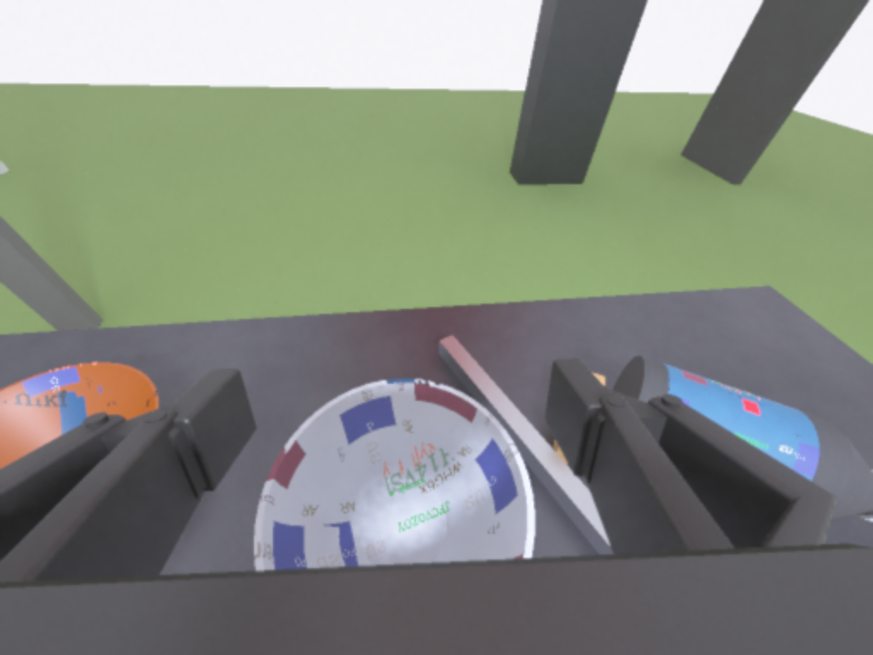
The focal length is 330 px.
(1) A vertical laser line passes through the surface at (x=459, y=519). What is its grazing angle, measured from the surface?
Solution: 50 deg
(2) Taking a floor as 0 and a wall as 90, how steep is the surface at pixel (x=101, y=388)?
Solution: 46 deg
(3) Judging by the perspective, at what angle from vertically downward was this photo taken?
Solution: 44 deg
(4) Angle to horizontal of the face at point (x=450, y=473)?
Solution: 45 deg
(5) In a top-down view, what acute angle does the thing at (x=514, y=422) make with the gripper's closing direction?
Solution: 60 deg
